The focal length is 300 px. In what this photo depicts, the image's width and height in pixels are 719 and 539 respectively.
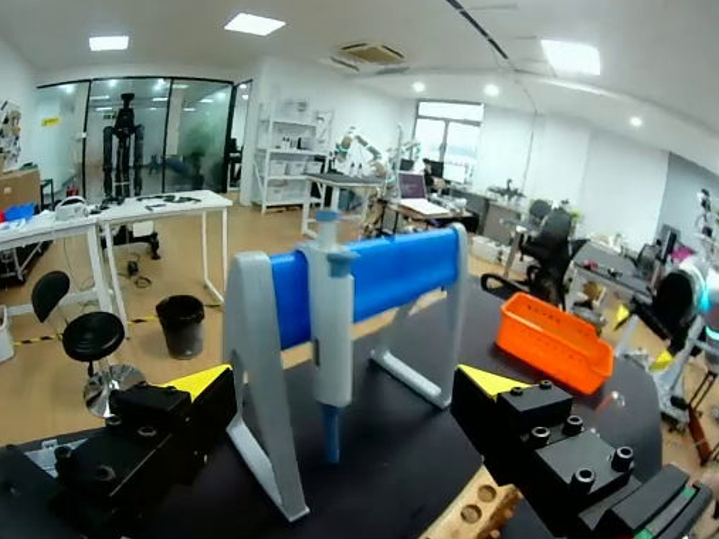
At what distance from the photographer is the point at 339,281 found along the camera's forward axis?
0.20 meters

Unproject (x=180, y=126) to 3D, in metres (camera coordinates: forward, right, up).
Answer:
(4.335, -3.230, 2.595)

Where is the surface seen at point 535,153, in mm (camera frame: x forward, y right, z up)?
(4346, 3106, 1979)

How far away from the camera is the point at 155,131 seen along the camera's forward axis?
13.199 ft

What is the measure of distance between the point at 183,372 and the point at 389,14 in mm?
3434

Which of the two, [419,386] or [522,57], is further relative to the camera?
[522,57]

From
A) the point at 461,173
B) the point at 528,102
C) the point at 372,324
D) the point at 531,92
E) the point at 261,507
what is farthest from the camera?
the point at 461,173

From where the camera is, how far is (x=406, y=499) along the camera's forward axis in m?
0.28

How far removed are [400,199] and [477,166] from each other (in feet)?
12.44

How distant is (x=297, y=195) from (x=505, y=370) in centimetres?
461.8

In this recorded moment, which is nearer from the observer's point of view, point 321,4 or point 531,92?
point 321,4

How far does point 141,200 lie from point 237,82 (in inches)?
173.95

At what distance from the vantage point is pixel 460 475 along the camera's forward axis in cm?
31.0

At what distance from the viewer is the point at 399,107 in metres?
5.73

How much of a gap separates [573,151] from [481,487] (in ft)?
17.43

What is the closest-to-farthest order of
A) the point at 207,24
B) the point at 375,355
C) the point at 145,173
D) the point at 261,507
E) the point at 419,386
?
the point at 261,507 < the point at 419,386 < the point at 375,355 < the point at 207,24 < the point at 145,173

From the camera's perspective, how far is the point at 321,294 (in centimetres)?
19.8

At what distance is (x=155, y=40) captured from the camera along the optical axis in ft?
8.27

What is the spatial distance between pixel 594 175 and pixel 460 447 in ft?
17.06

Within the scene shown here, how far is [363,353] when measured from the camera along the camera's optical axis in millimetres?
535

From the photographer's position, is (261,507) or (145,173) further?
(145,173)

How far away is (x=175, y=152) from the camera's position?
4.47 meters

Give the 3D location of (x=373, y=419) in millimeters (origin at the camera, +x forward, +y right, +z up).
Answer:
(396, 23, -215)
